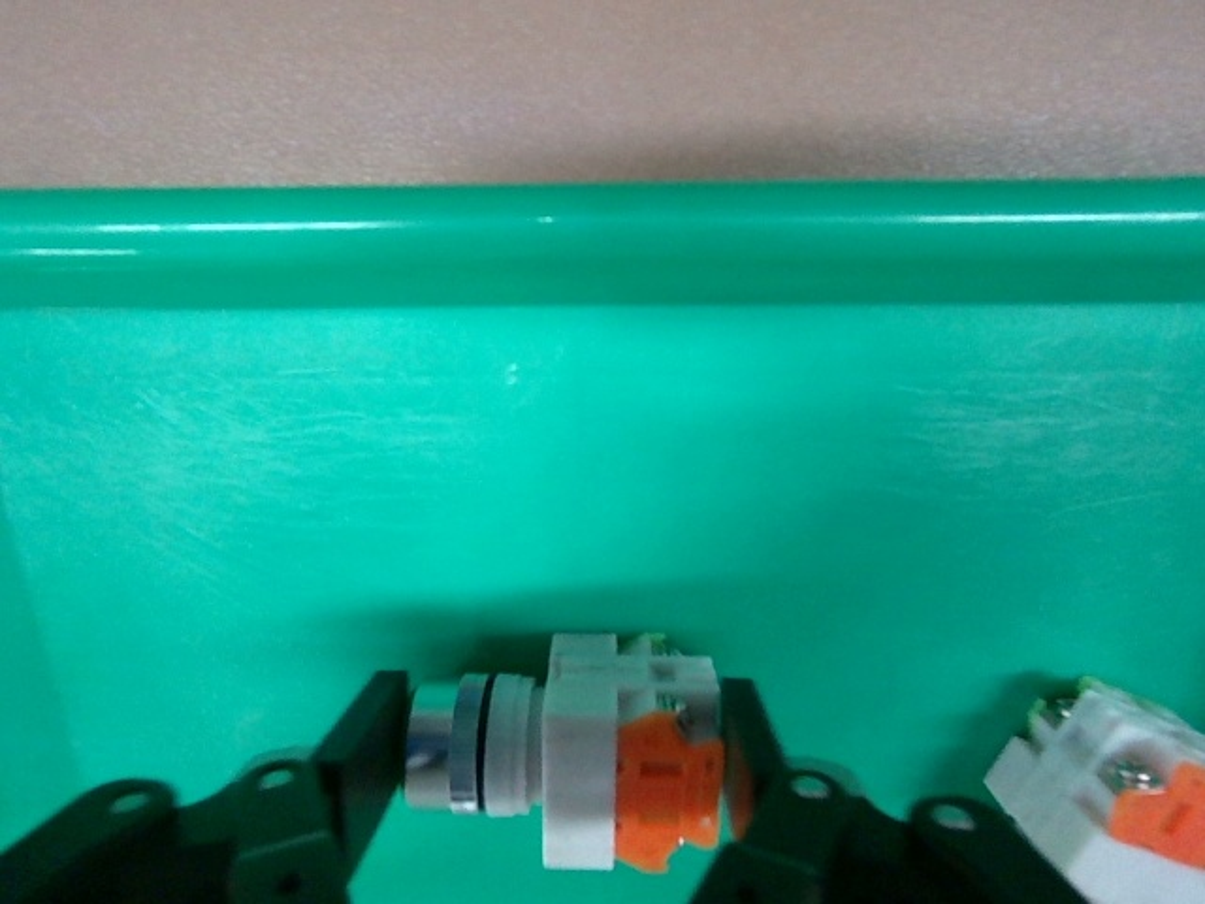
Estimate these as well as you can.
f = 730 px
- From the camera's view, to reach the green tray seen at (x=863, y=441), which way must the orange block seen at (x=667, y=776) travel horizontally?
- Right.
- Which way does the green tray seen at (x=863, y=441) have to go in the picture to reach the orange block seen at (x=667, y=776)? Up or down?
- Down.
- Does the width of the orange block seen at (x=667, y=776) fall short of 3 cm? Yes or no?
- Yes.
